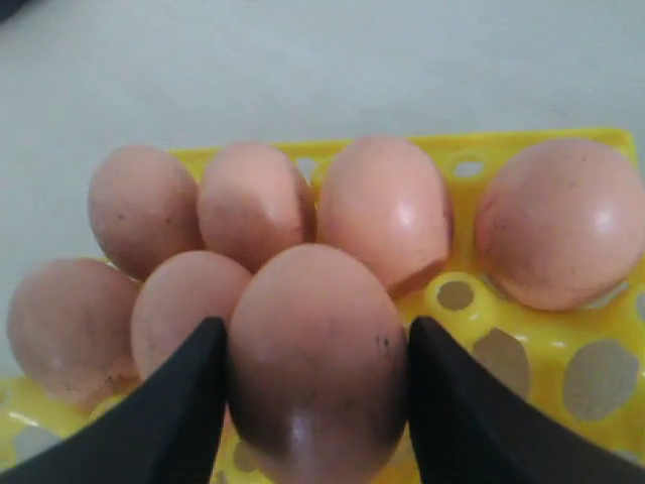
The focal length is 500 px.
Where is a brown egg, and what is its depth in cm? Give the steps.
Pixel: (318, 355)
Opposite edges: (229, 364), (406, 364)
Size in pixels = 406 − 229 = 177 px
Real size ≈ 3.7 cm
Distance = focal length × real size / size in pixels = 500 × 3.7 / 177 = 10.5 cm
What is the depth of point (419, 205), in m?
0.143
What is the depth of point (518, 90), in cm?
24.4
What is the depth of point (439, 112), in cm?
25.1
